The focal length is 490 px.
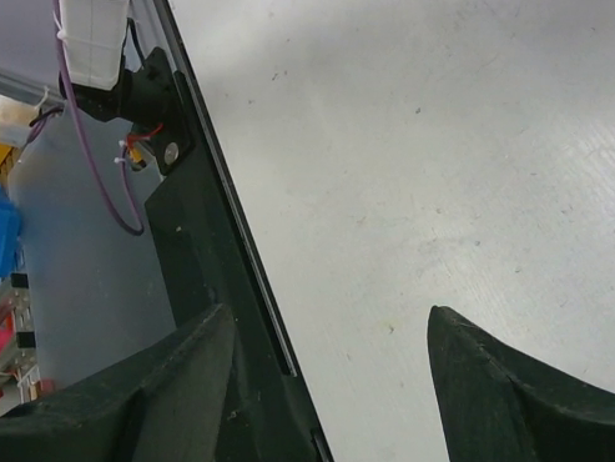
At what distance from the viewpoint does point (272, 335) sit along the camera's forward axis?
1.633ft

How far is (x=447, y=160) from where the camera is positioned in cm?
40.1

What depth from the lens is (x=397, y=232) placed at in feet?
1.38

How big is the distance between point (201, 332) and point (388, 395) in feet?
1.03

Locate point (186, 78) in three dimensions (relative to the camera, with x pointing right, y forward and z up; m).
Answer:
(-0.164, 0.691, 0.208)

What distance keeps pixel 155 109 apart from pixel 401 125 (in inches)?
14.48

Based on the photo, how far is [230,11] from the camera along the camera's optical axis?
644 mm

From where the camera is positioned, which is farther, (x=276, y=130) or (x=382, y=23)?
(x=276, y=130)

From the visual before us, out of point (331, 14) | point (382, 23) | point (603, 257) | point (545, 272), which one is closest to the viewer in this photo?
point (603, 257)

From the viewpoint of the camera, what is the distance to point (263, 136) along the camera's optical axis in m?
0.56

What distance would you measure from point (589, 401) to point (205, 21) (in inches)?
27.79

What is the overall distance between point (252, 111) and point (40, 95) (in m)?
0.55

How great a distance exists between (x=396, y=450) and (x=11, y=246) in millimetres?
875

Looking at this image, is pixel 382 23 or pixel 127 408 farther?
pixel 382 23

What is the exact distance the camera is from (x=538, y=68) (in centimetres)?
36.4

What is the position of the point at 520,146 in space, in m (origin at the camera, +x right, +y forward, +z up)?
(0.161, 0.363, 0.063)

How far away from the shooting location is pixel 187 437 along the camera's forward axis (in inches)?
4.13

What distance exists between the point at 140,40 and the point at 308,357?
1.923 ft

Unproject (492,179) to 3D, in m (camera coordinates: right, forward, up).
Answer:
(0.143, 0.373, 0.040)

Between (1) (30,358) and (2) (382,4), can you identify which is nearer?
(2) (382,4)

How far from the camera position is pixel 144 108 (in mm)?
654

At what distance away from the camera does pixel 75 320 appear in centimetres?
77.6

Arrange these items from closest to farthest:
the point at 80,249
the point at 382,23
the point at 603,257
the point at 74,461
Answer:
the point at 74,461
the point at 603,257
the point at 382,23
the point at 80,249
